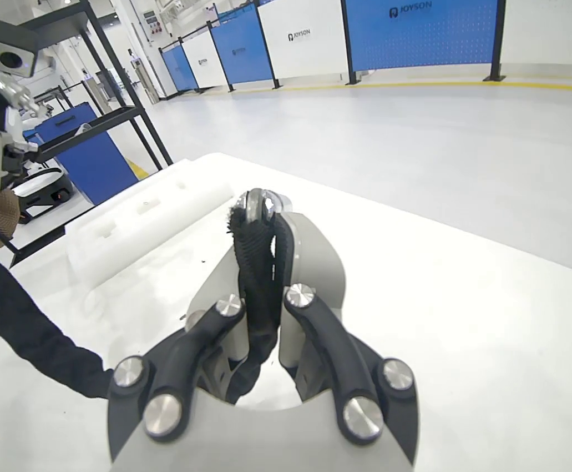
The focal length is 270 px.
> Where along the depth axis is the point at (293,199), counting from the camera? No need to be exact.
46 cm
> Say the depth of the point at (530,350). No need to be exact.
21 cm
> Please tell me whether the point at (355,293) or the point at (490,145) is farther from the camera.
The point at (490,145)
